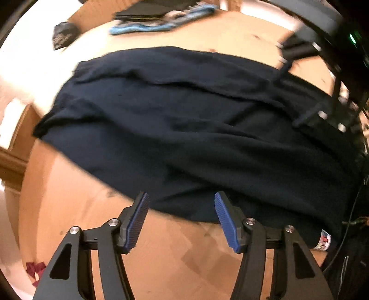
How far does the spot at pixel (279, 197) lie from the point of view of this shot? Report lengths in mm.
142
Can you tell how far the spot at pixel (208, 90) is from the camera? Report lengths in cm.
21.0
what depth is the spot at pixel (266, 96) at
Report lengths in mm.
184
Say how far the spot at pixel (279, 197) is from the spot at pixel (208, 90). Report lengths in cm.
18.7
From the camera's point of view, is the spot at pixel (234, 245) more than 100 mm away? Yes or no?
No.
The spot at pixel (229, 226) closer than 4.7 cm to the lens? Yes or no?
No.
